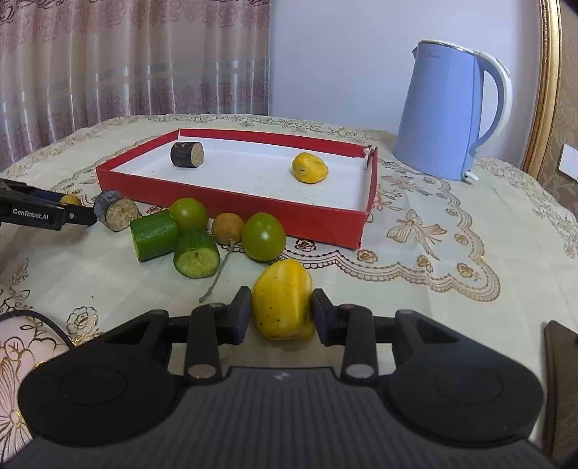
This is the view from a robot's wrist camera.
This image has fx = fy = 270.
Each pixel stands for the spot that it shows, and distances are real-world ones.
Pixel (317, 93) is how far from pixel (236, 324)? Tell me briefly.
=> I'd say 131.5 centimetres.
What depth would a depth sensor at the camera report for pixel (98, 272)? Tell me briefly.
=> It's roughly 18.0 centimetres from the lens.
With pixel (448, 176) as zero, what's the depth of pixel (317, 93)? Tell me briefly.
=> About 80.4 centimetres further away.
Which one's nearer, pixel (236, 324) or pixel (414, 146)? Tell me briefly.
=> Should be pixel (236, 324).
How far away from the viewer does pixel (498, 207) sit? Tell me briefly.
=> 31.2 centimetres, roughly.
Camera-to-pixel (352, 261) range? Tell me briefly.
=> The camera is 21.1 centimetres from pixel (352, 261).
